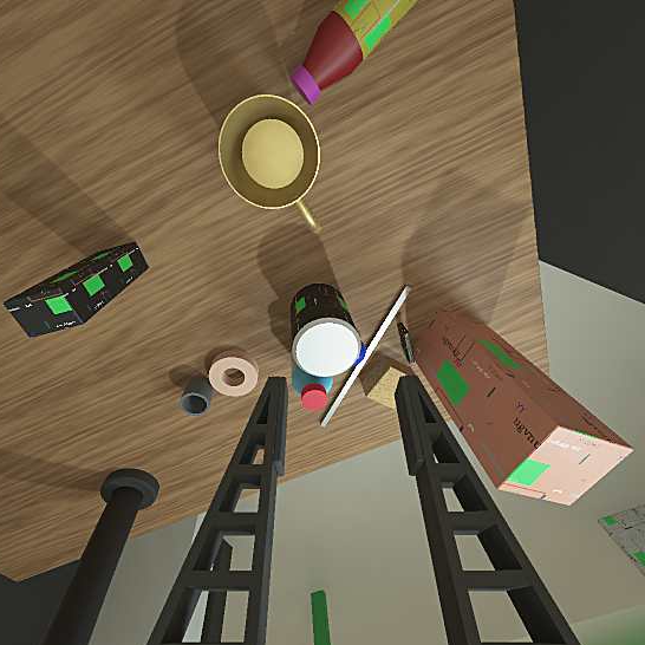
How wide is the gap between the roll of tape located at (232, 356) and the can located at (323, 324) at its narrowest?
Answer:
8.2 centimetres
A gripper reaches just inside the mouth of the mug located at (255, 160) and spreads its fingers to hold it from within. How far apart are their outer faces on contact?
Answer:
7.9 centimetres
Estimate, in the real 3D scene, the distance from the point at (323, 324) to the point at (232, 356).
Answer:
17.4 centimetres
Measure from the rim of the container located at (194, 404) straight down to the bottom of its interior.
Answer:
3.9 centimetres
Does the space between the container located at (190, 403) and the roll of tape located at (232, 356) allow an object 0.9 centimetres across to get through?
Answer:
No
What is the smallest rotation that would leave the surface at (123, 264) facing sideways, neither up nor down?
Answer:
0 degrees
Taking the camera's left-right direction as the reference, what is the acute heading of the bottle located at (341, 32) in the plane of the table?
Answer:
42 degrees
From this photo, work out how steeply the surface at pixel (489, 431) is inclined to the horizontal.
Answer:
90 degrees
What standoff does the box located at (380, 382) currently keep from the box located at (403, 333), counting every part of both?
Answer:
1.6 centimetres
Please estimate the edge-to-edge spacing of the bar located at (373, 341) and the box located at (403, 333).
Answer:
1.4 centimetres
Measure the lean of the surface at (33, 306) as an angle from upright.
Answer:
90 degrees
